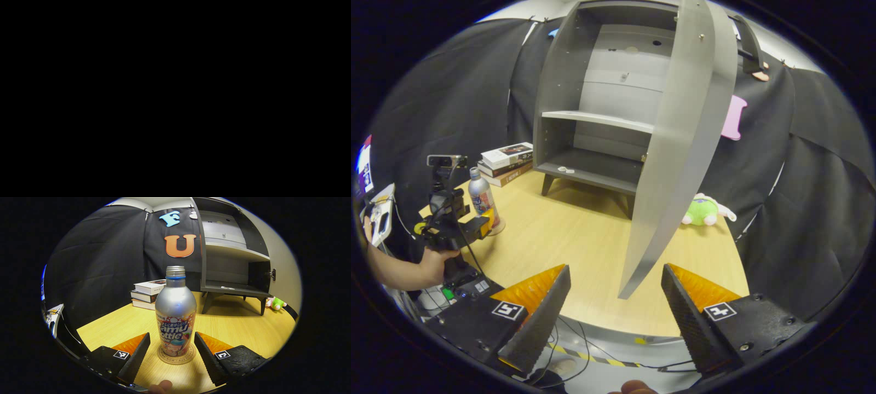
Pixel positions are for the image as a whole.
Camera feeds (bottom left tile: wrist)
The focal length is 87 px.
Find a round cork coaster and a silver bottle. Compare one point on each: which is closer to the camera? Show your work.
Round cork coaster: pixel (176, 358), depth ≈ 15.0 cm
Silver bottle: pixel (175, 306), depth ≈ 11.0 cm
Compare the depths: 11.0 < 15.0
Closer to the camera: silver bottle
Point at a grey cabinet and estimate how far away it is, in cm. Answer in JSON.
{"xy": [233, 288], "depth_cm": 31.5}
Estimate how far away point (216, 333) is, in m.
0.25
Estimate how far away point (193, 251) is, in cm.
67.6
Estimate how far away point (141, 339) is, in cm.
11.5
